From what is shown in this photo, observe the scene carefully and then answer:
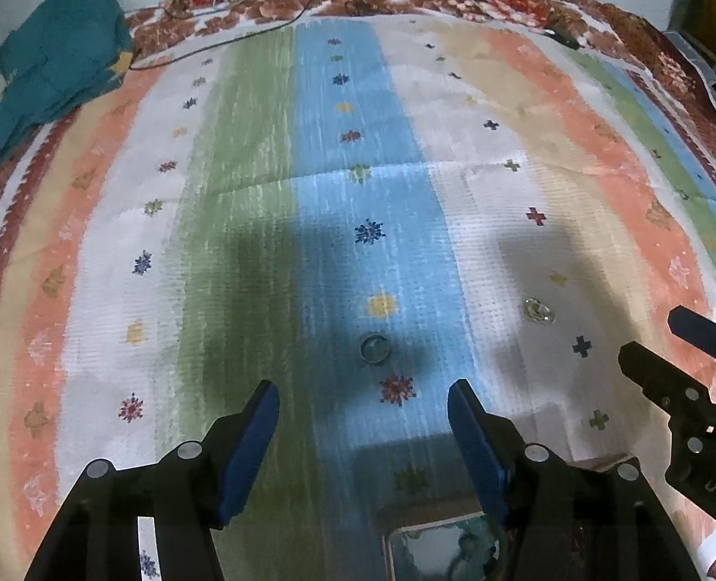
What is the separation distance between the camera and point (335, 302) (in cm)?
22.4

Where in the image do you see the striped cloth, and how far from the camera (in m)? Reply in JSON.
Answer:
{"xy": [258, 162], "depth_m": 0.283}

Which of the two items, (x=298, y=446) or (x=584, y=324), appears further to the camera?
(x=584, y=324)

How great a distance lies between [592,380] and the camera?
0.19 m

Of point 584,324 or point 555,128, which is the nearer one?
point 584,324

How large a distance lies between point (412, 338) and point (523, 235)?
0.13 m

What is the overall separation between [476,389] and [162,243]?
263 millimetres

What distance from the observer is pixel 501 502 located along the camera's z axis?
6.5 centimetres

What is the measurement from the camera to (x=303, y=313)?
0.724ft

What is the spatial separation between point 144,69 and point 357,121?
17.49 inches

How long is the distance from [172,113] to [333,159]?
23.6cm

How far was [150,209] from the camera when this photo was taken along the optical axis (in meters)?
0.26

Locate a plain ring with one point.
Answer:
(375, 349)

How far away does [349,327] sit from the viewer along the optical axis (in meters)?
0.22

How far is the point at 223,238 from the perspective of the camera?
24.6 cm

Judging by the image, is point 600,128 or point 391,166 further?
point 600,128

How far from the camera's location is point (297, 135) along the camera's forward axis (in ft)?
0.98

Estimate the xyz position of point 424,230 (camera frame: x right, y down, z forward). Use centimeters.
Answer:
(5.0, -4.6, 24.7)

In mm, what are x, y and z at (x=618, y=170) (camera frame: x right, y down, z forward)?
(301, -144, 286)
